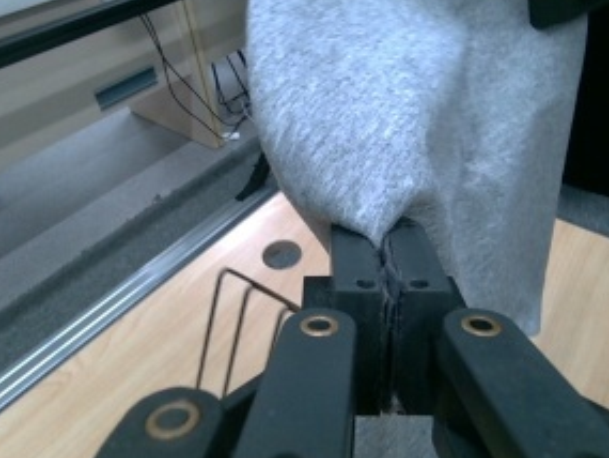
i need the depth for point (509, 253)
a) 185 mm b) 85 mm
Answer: a
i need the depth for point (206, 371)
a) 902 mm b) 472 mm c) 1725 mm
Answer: b
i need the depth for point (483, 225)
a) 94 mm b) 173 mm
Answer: b
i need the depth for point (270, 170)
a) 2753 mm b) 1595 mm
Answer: b
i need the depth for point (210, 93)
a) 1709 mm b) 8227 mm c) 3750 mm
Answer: a
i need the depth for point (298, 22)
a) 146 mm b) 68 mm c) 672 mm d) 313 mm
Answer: a
